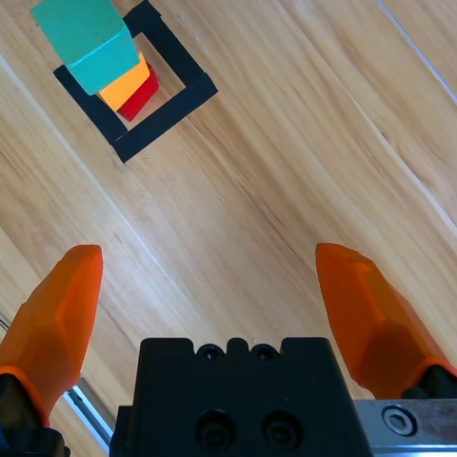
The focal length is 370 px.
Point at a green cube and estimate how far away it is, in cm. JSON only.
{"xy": [86, 30], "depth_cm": 20.0}
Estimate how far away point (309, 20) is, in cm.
31.6
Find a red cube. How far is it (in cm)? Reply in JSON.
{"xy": [136, 102], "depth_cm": 29.7}
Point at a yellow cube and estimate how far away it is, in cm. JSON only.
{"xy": [115, 94], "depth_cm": 25.7}
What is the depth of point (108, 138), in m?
0.322
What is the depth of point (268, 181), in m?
0.318
